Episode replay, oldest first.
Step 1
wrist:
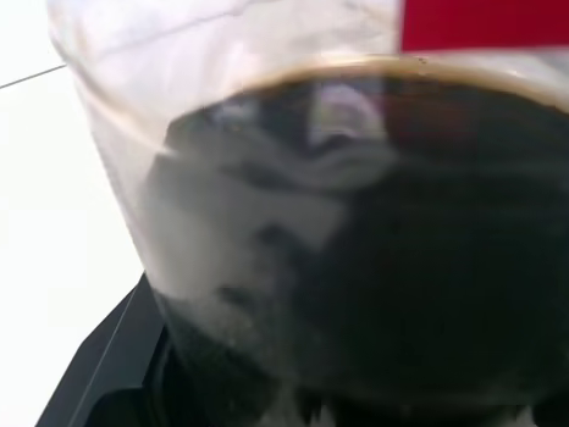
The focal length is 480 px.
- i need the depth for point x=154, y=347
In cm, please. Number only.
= 6.9
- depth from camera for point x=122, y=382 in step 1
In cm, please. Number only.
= 6.4
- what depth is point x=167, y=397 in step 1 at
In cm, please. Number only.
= 6.7
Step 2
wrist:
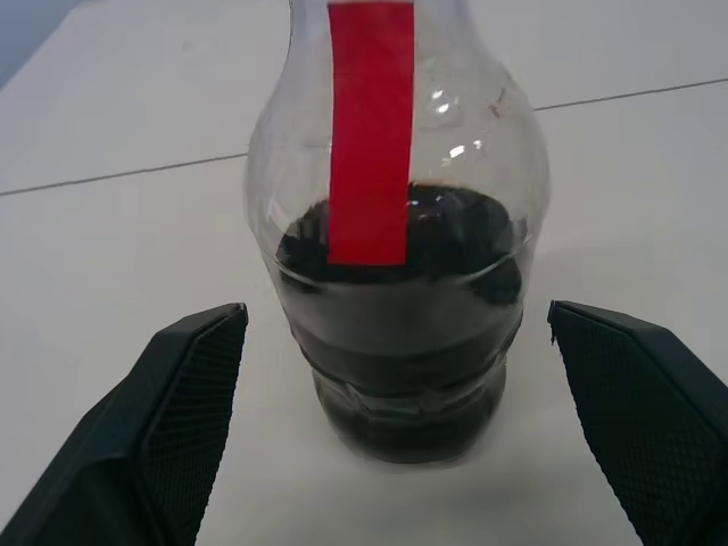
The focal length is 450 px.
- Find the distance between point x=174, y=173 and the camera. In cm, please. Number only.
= 27.3
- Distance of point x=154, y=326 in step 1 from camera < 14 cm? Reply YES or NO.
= YES
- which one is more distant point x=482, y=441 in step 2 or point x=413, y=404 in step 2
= point x=482, y=441 in step 2
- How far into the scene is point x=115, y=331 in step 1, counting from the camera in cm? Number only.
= 7.1
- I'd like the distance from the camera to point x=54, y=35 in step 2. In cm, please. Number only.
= 46.9
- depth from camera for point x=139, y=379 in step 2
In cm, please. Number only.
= 6.6
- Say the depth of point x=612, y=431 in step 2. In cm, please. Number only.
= 7.7
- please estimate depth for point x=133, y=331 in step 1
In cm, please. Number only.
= 7.2
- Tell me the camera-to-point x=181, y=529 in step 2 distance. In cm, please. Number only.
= 6.5
